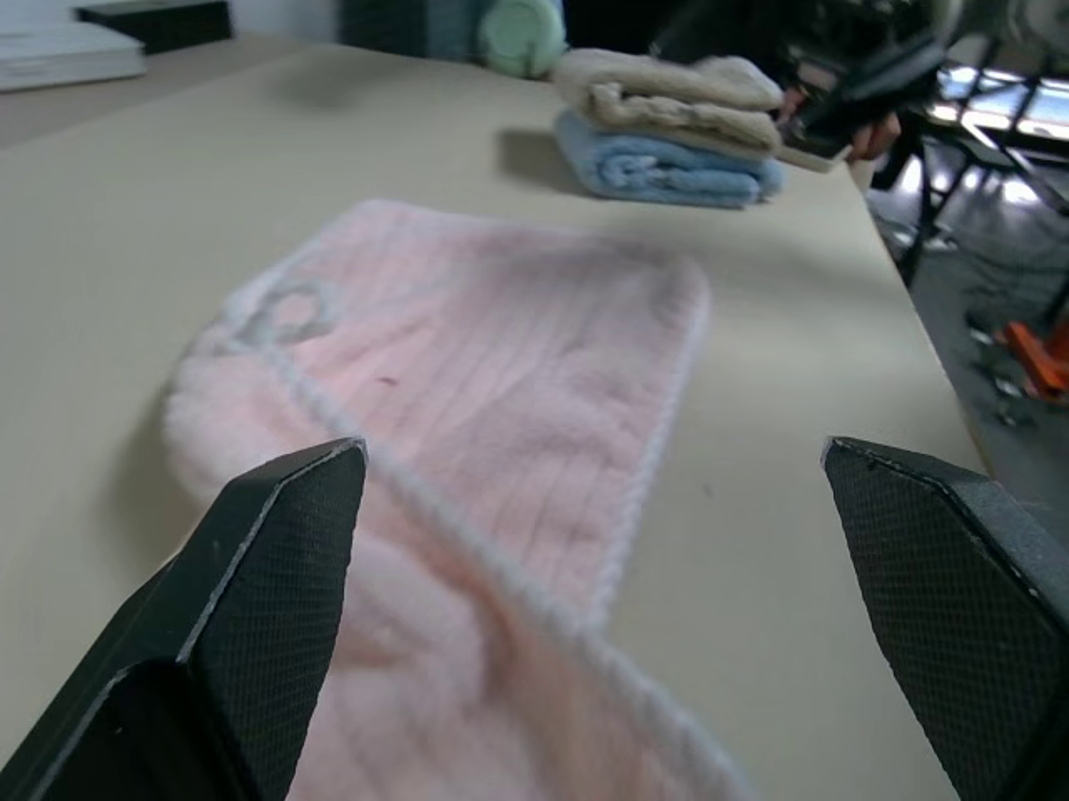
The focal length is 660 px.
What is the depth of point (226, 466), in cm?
18.7
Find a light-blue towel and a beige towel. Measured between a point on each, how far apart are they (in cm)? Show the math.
Light-blue towel: pixel (668, 167), depth ≈ 49.3 cm
Beige towel: pixel (668, 92), depth ≈ 48.3 cm
Difference in the image plane ≈ 5.3 cm
Depth difference = 49.3 − 48.3 = 1.0 cm
Distance = √(difference in the image plane² + depth difference²) = √(5.3² + 1.0²) = 5.4 cm
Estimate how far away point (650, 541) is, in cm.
22.2
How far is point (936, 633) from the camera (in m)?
0.074
